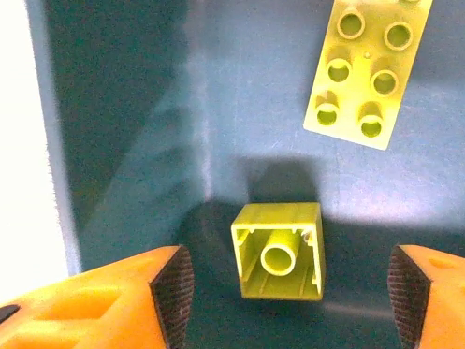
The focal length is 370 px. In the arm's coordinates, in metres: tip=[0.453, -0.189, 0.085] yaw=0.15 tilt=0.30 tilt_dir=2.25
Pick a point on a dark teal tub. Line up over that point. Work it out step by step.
Dark teal tub: at (122, 91)
Going straight down, the gripper lands at: (310, 185)
Gap right in the picture ~ -0.054 m
Gap up in the picture ~ 0.043 m
Picture right, in the arm's axes = (cos(yaw), sin(yaw)) = (cos(0.15), sin(0.15)) = (0.989, 0.149)
Picture up, in the arm's axes = (-sin(yaw), cos(yaw)) = (-0.149, 0.989)
Move = gap right * picture right + gap up * picture up = -0.054 * (0.989, 0.149) + 0.043 * (-0.149, 0.989) = (-0.060, 0.034) m
Goal = tip + move = (0.453, -0.189) + (-0.060, 0.034) = (0.393, -0.155) m
Length of the move = sqrt((-0.060)**2 + 0.034**2) = 0.069 m
Lined up to begin with (within 0.02 m)? 0.069 >= 0.02, so no
